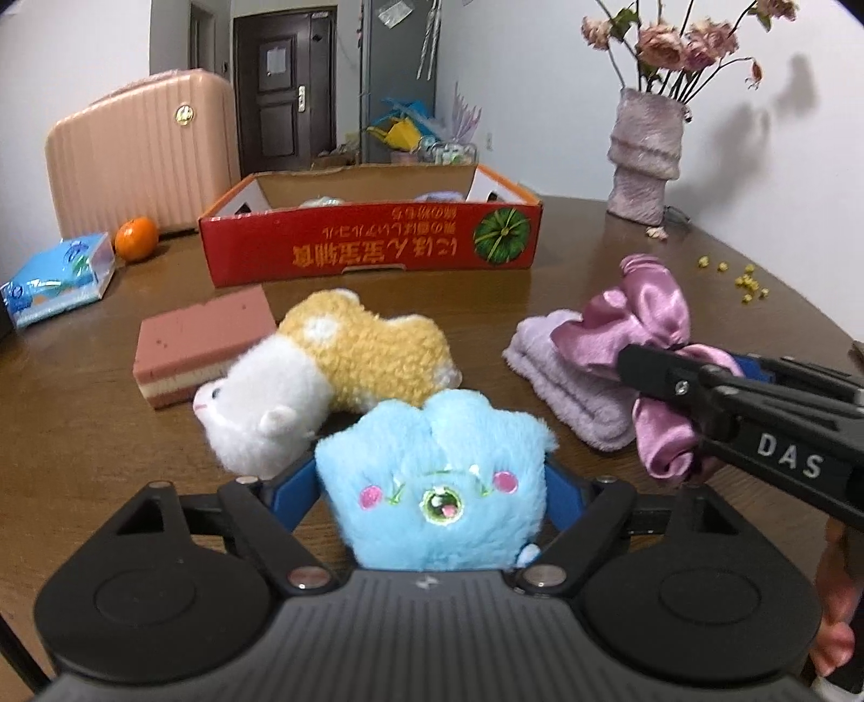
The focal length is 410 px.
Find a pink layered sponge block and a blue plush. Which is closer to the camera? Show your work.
Pink layered sponge block: pixel (200, 339), depth ≈ 22.8 cm
Blue plush: pixel (432, 476), depth ≈ 12.0 cm
Depths: 12.0 < 22.8
Closer: blue plush
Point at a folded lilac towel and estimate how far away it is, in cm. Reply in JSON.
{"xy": [561, 382], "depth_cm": 21.7}
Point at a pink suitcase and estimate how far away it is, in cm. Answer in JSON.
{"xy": [140, 157], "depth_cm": 39.7}
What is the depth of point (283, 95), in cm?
363.1
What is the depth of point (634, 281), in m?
0.173
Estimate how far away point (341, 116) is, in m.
3.970
